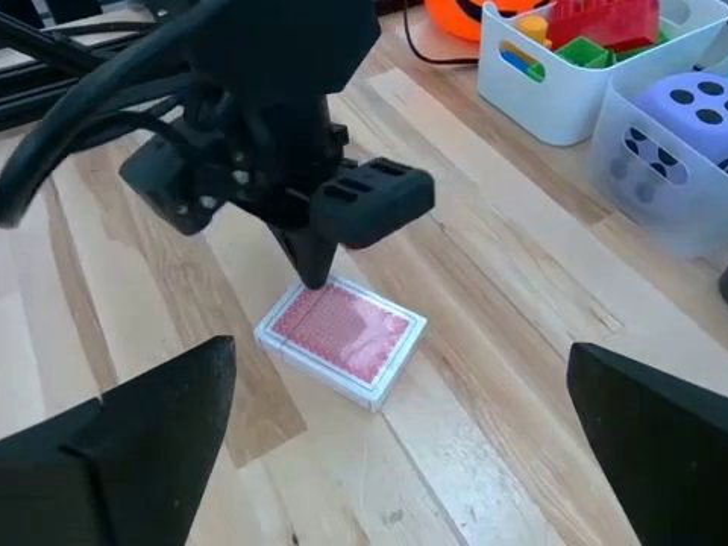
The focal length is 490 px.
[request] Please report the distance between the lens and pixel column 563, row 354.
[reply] Its depth is about 32.4 cm.
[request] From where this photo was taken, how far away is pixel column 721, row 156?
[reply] I'd estimate 33.7 cm.
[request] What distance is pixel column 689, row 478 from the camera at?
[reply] Approximately 7.3 cm.
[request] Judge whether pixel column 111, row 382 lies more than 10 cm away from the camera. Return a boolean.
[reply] True
